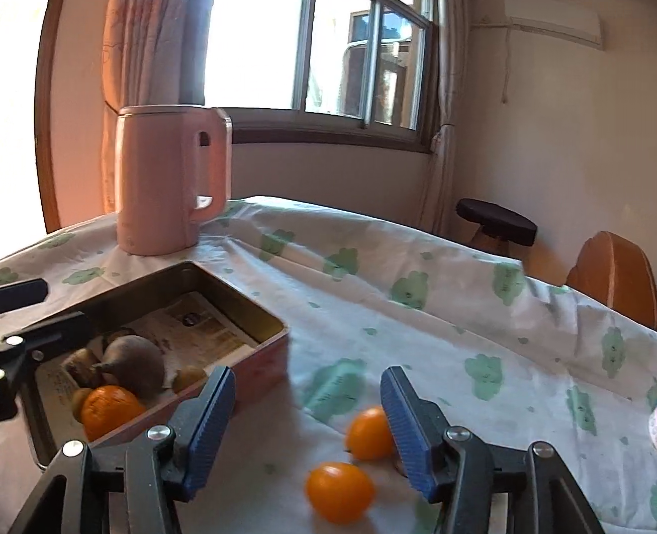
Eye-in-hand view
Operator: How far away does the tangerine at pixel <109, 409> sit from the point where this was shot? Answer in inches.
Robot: 5.2 in
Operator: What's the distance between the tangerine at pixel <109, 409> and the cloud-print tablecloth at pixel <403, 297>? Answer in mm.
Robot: 313 mm
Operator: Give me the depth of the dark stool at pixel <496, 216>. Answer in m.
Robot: 1.749 m
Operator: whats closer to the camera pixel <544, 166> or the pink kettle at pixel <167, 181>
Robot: the pink kettle at pixel <167, 181>
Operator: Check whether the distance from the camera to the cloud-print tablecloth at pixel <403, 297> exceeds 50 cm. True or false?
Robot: false
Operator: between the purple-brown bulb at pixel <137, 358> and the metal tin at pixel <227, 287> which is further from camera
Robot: the metal tin
